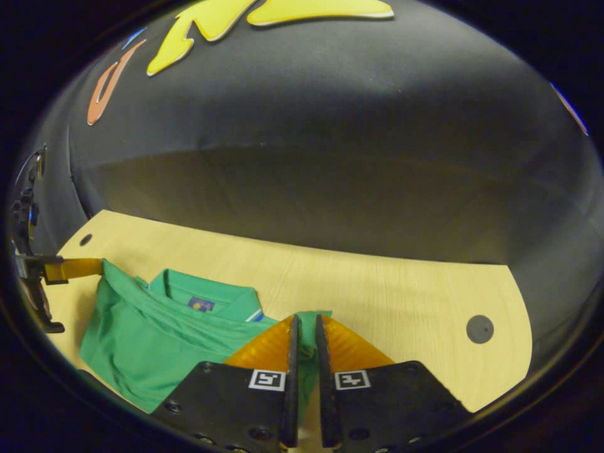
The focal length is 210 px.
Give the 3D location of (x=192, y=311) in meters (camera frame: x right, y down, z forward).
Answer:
(-0.131, 0.113, 0.192)

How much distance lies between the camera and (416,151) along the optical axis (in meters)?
0.152

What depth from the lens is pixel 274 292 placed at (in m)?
0.235

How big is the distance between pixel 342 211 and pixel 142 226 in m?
0.425

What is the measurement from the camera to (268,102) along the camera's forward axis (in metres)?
0.151

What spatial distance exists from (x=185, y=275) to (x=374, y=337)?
0.258m

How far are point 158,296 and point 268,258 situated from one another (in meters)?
0.173

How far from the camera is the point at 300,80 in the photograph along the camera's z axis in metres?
0.129

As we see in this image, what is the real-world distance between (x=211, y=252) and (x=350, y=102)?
29.2 centimetres

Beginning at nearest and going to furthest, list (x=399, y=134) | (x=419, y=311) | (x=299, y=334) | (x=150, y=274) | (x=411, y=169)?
(x=299, y=334) → (x=399, y=134) → (x=411, y=169) → (x=419, y=311) → (x=150, y=274)

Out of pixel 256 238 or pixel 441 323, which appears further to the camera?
pixel 256 238

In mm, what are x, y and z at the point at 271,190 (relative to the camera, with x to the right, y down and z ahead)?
(-36, -47, 231)

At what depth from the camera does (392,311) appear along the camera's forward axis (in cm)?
20.4

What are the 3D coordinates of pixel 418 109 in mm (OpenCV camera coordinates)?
(97, -113, 121)

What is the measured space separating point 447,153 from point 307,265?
232 millimetres

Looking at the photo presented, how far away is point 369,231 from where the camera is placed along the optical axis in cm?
24.8

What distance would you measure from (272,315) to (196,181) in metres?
0.219

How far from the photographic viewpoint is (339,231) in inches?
10.31

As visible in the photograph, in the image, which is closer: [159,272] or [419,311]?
[419,311]

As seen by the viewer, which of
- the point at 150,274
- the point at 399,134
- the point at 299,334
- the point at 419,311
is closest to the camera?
the point at 299,334

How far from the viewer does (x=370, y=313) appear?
8.07 inches

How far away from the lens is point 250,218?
280mm

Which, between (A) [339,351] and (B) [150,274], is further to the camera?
(B) [150,274]
